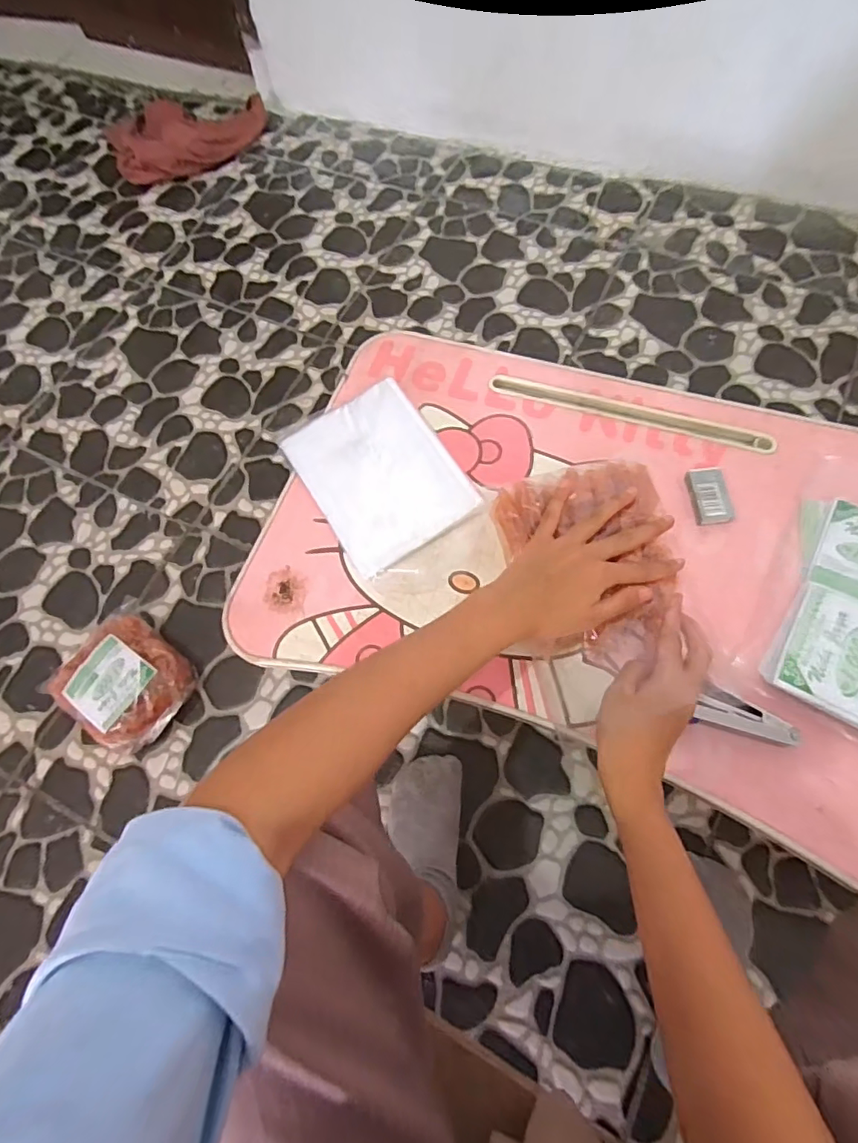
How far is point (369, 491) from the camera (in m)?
0.520
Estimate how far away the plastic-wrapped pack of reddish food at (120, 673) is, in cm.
72.2
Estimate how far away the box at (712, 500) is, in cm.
50.0
